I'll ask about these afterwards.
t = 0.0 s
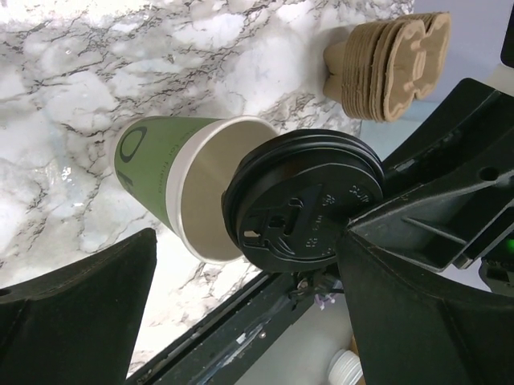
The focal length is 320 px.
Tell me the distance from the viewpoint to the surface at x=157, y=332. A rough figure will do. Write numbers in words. three hundred seventeen millimetres
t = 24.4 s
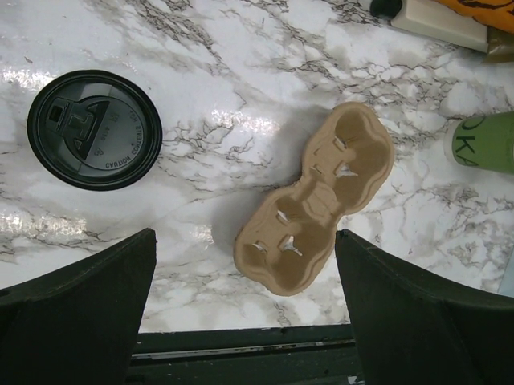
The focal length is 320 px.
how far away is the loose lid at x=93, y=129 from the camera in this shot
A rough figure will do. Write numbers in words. two hundred forty-four millimetres
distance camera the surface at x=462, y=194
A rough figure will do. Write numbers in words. four hundred seventy-three millimetres
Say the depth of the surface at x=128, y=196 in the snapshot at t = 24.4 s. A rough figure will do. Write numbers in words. two hundred ninety-two millimetres
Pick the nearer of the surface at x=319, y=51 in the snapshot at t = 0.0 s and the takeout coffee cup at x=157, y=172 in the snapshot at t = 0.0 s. the takeout coffee cup at x=157, y=172 in the snapshot at t = 0.0 s
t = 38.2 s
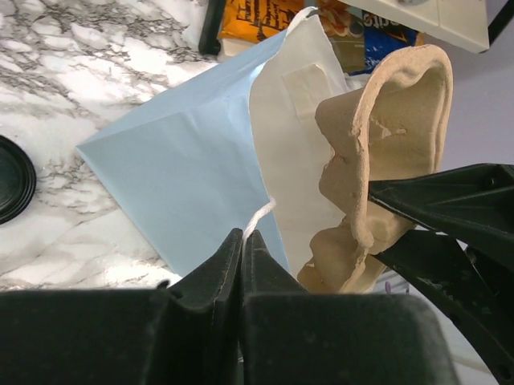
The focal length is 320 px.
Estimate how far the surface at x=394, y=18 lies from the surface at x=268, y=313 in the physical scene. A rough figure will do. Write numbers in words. four hundred sixty-one millimetres
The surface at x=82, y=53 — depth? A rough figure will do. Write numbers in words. three hundred sixty-six millimetres
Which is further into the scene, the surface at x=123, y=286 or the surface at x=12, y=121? the surface at x=123, y=286
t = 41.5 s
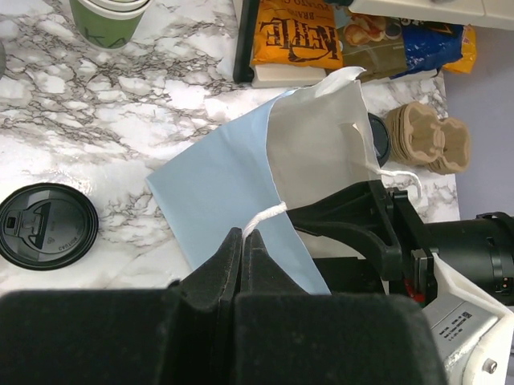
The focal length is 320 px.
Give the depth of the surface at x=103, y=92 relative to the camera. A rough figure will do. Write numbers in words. three hundred ninety-one millimetres
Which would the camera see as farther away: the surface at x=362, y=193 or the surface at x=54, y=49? the surface at x=54, y=49
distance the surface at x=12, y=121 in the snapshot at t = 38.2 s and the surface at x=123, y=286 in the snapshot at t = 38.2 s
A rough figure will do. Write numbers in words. two hundred twenty-three millimetres
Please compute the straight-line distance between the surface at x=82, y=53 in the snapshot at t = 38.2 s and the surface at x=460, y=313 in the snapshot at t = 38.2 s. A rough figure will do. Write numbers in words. four hundred forty-three millimetres
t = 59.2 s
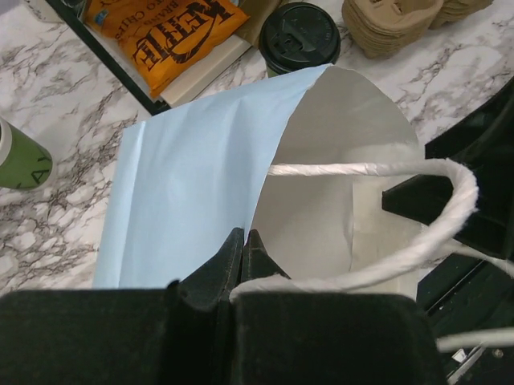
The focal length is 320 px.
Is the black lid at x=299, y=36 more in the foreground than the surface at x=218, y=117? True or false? false
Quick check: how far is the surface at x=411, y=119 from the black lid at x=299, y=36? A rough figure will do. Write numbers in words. two hundred nine millimetres
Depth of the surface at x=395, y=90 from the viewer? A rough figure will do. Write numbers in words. four hundred forty-eight millimetres
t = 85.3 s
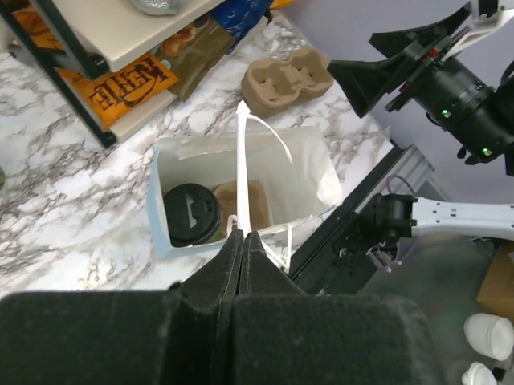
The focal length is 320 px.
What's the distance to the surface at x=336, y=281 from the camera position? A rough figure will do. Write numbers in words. six hundred sixty-one millimetres
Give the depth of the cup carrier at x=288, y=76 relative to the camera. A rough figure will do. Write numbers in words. six hundred sixty-three millimetres
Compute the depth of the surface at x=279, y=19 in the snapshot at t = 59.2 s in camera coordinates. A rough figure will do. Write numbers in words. three hundred thirty-seven millimetres
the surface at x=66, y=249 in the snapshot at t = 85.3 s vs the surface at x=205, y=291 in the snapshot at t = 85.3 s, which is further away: the surface at x=66, y=249 in the snapshot at t = 85.3 s
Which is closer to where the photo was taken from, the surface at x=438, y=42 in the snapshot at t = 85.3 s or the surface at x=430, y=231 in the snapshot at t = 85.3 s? the surface at x=438, y=42 in the snapshot at t = 85.3 s
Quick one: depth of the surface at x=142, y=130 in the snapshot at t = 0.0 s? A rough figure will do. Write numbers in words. two hundred six millimetres
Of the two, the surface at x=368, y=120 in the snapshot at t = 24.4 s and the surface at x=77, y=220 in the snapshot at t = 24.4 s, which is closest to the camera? the surface at x=77, y=220 in the snapshot at t = 24.4 s
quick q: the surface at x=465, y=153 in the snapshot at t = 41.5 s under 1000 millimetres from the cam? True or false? true
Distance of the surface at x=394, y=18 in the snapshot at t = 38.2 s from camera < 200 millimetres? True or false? false
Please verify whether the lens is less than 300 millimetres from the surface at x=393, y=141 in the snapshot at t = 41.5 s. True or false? false
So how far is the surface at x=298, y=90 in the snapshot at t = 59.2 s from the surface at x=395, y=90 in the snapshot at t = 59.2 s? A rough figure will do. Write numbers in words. three hundred sixty-two millimetres
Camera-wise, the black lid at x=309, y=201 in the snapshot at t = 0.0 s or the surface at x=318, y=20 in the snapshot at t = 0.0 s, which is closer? the black lid at x=309, y=201 in the snapshot at t = 0.0 s
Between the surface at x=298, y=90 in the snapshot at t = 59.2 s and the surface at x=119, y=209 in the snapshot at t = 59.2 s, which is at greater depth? the surface at x=119, y=209 in the snapshot at t = 59.2 s
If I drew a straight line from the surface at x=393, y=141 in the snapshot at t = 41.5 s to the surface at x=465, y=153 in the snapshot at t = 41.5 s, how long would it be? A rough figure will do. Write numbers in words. one hundred ninety-eight millimetres
